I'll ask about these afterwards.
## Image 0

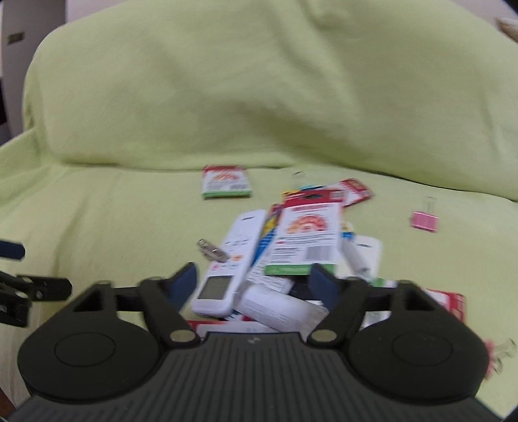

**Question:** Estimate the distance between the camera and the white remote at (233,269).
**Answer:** 24.8 cm

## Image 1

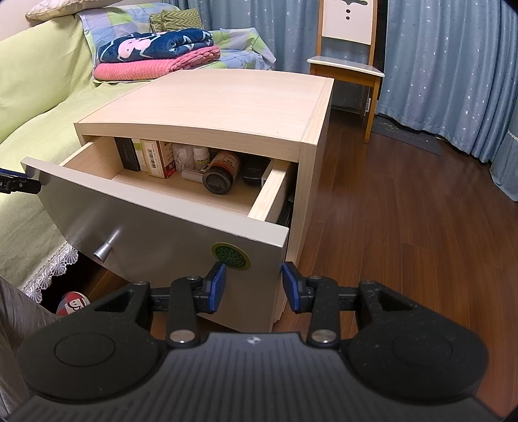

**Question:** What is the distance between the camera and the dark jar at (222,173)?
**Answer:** 34.5 cm

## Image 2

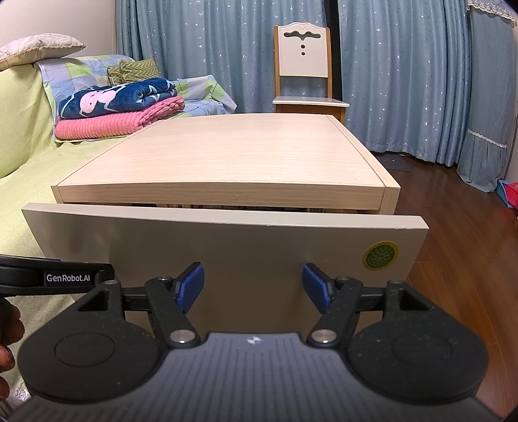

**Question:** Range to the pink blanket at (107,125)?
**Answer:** 75.5 cm

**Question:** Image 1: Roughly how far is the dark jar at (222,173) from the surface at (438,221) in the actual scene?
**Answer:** 91.8 cm

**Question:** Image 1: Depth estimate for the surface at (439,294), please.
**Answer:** 54.7 cm

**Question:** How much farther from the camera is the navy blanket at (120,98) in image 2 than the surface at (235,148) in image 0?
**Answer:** 22.1 cm

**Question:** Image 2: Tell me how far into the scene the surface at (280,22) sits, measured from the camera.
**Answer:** 128.0 cm

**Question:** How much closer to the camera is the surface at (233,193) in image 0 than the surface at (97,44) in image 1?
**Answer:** 40.2 cm

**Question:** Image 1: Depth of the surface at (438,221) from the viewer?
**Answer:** 77.1 cm

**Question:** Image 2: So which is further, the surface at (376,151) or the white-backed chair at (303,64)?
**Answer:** The surface at (376,151)

